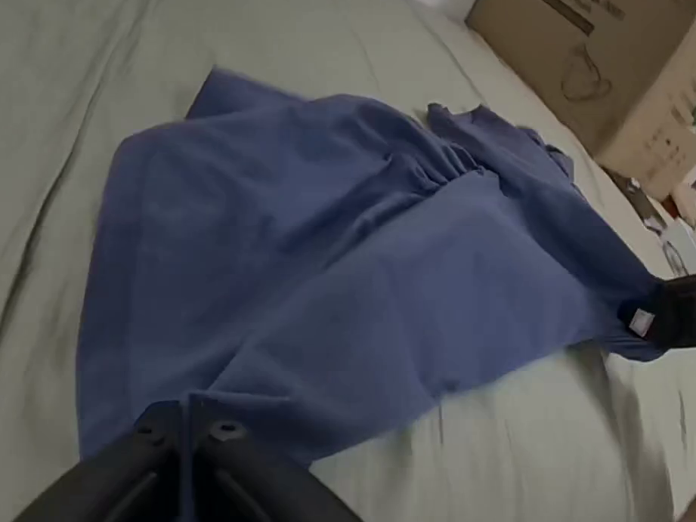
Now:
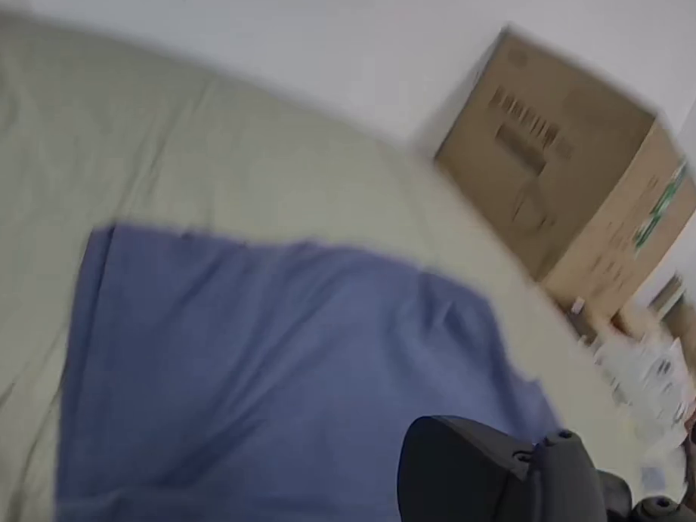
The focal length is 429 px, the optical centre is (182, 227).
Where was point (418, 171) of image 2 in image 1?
[451, 36]
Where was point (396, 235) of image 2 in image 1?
[445, 98]
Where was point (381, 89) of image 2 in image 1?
out of view
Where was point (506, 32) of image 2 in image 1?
out of view
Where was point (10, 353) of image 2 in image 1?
out of view
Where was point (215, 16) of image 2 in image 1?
out of view
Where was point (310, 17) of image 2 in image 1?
out of view
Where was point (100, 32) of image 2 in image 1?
out of view
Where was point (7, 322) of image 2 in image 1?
out of view
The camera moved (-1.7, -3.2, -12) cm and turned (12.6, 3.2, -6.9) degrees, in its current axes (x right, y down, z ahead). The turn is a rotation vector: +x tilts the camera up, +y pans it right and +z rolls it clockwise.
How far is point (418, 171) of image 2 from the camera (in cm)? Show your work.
Match in image 1: (451, 36)
Lens distortion: too large to triangulate
Estimated depth ≈ 103.4 cm
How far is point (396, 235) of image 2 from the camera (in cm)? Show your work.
Match in image 1: (445, 98)
Lens distortion: too large to triangulate
Estimated depth ≈ 65.6 cm
